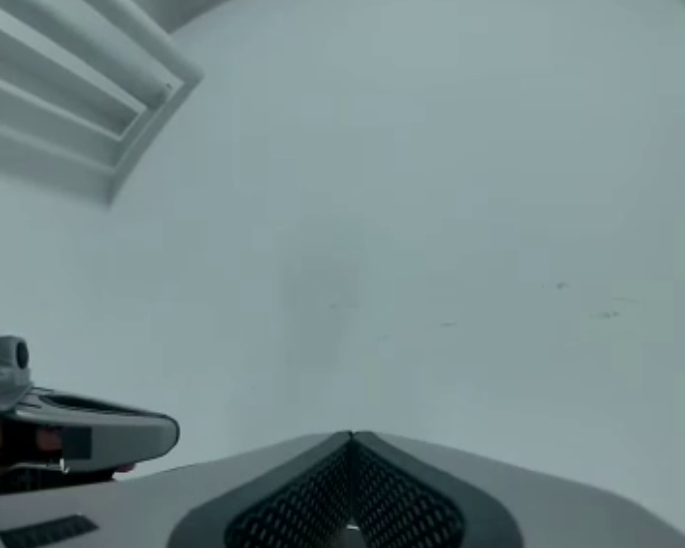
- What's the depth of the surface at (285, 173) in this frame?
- 807 millimeters
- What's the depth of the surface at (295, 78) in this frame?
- 859 millimeters
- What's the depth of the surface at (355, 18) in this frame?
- 833 millimeters
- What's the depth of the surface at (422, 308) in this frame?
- 642 millimeters
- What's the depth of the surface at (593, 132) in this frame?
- 566 millimeters
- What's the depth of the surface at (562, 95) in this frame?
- 600 millimeters
